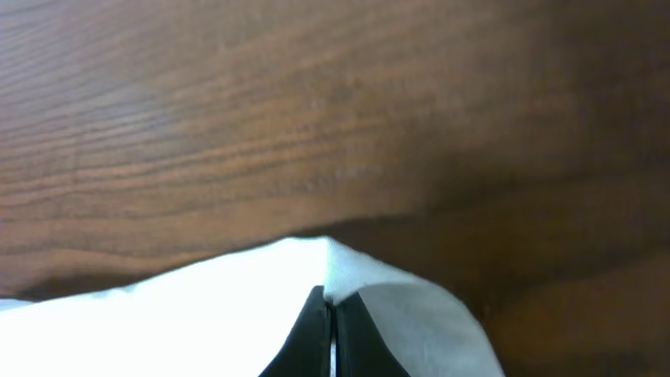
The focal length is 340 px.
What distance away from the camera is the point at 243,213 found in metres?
0.13

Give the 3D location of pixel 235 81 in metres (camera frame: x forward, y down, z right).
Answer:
(0.140, -0.044, -0.040)

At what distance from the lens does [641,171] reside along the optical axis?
87 millimetres

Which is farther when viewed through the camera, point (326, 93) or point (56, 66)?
point (56, 66)

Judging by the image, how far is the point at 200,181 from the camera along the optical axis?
0.14 metres

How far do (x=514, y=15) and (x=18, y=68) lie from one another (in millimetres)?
264

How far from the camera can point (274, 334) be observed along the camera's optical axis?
4.59 inches

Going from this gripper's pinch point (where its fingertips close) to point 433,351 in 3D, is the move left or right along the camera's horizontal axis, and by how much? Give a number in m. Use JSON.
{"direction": "right", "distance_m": 0.030}

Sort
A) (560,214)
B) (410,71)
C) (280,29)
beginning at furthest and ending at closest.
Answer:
(280,29), (410,71), (560,214)

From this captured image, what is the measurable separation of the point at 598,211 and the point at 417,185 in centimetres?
4.8

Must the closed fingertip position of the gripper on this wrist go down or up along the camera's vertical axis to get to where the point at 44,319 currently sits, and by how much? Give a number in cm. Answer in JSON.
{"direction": "down", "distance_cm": 2.6}

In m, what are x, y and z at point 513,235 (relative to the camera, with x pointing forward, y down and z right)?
(0.095, 0.014, 0.051)

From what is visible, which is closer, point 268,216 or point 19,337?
point 268,216

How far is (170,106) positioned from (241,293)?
89 millimetres

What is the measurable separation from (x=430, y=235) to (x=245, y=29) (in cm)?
11.2

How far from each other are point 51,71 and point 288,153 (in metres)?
0.16

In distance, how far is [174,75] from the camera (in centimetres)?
15.3

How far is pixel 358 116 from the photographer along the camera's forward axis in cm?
11.8

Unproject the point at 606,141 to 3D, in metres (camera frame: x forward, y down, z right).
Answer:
(0.091, -0.012, 0.074)

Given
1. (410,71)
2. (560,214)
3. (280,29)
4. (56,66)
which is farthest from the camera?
(56,66)

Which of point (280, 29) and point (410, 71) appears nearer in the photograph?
point (410, 71)

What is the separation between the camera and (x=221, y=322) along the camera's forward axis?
124mm

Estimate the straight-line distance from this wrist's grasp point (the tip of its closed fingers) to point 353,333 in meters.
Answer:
0.03

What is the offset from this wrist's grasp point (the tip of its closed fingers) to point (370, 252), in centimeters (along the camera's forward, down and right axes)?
(1.4, -1.4, 1.2)

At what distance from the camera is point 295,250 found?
117 mm

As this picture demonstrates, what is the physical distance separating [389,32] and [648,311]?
0.11 m

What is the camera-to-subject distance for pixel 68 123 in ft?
0.58
